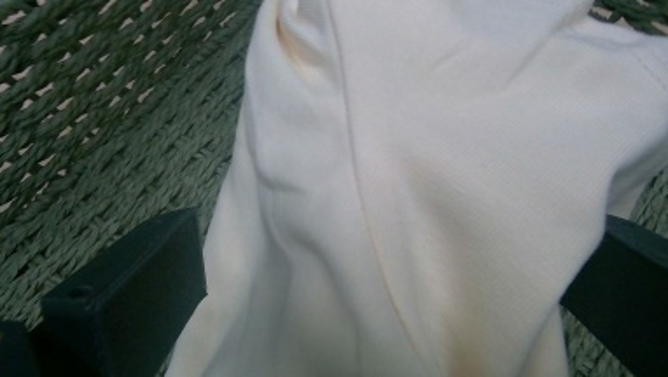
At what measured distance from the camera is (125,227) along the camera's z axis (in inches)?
6.07

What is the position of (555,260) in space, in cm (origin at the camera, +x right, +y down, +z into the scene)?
(3.9, 1.3, 6.5)

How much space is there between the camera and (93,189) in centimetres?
16.1

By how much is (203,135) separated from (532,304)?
0.14 m

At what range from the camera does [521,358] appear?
0.215ft

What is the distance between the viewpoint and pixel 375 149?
0.253ft

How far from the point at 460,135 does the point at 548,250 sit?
27mm

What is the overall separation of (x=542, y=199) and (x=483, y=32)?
4.0 centimetres

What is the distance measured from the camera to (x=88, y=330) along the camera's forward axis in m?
0.06

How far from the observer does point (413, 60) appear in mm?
82

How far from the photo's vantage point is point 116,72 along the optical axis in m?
0.15

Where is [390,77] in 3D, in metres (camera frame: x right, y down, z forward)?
(0.012, -0.024, 0.081)

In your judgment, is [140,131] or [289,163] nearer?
[289,163]

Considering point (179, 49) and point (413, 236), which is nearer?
point (413, 236)

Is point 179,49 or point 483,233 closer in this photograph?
point 483,233

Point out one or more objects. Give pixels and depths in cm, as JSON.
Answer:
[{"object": "cloth", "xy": [431, 161], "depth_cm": 7.4}, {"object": "basket weave", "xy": [88, 117], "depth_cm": 15.3}]

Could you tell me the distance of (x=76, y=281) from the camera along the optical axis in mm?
61

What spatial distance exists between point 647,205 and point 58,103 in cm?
22.2
